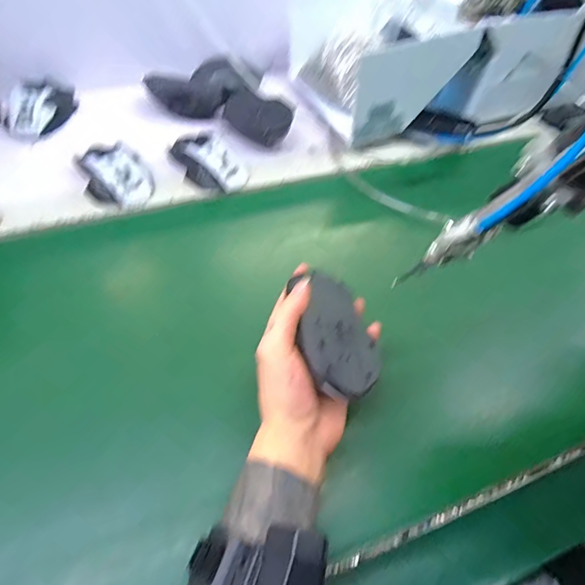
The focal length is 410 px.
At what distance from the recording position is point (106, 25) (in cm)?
61.5

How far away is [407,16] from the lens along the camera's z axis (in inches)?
23.26

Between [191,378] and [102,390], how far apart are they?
0.13 meters

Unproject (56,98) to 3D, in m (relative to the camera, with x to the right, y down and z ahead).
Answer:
(-0.330, -0.271, 0.571)

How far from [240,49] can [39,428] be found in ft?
2.00

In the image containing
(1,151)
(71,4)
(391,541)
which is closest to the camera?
(391,541)

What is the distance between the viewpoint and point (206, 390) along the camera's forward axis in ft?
2.15

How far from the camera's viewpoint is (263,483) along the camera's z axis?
263 millimetres

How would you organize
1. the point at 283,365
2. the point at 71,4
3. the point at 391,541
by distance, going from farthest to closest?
1. the point at 71,4
2. the point at 391,541
3. the point at 283,365

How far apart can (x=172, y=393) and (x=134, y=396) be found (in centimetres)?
5.7

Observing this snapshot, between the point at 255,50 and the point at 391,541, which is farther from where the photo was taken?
the point at 255,50

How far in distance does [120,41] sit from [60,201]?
315 mm

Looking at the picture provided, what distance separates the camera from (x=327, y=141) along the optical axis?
0.59 m

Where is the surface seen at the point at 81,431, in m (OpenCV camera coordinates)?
(-0.269, 0.177, 0.519)

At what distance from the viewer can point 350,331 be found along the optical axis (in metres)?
0.33

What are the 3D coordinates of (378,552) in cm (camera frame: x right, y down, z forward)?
(6.3, 19.2, 30.2)

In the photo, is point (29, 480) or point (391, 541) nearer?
point (391, 541)

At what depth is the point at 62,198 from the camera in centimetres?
49.2

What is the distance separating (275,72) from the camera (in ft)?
2.23

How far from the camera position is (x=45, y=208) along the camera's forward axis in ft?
1.57

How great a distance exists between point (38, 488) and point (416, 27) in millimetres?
767

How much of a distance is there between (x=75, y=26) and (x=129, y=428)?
23.51 inches

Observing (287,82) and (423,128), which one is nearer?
(423,128)
